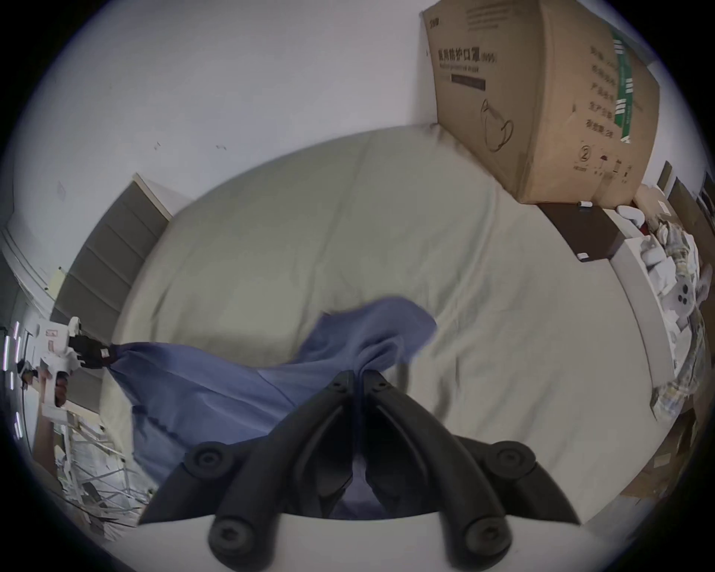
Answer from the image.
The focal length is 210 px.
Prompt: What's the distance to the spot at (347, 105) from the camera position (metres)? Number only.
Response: 0.622

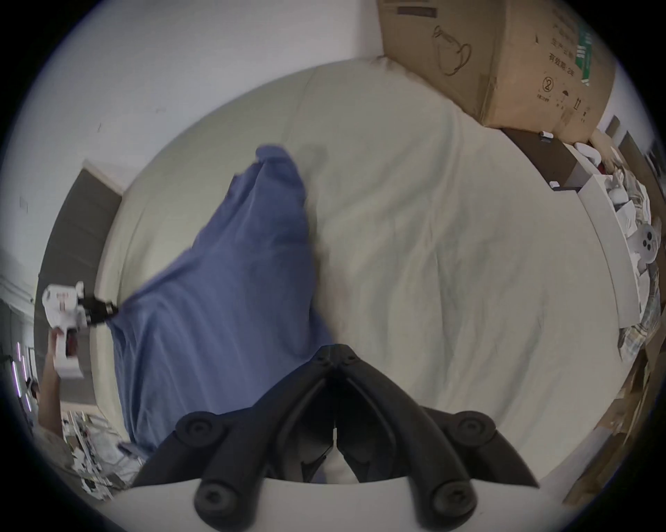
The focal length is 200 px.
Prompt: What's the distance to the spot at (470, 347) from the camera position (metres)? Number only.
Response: 0.146

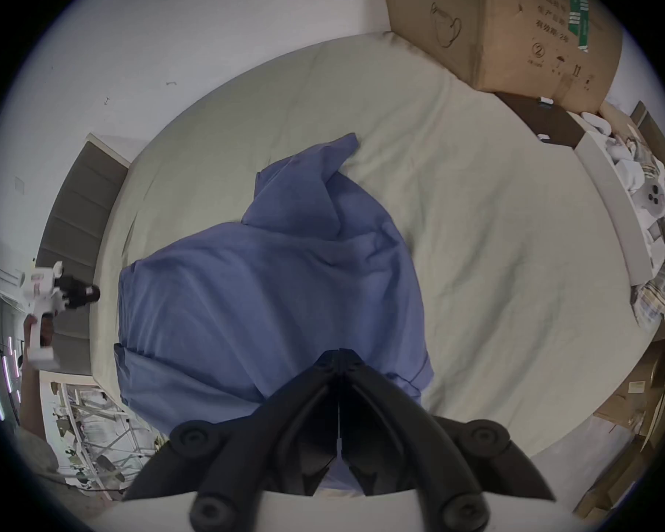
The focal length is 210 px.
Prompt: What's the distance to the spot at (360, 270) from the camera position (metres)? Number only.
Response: 0.216

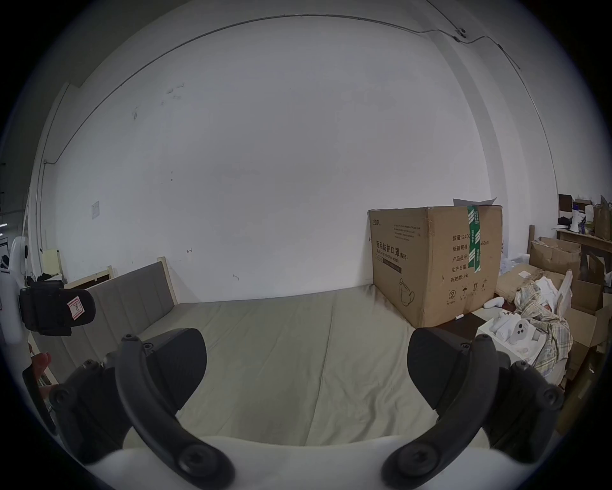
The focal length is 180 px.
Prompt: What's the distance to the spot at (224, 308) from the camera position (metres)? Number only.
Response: 1.063

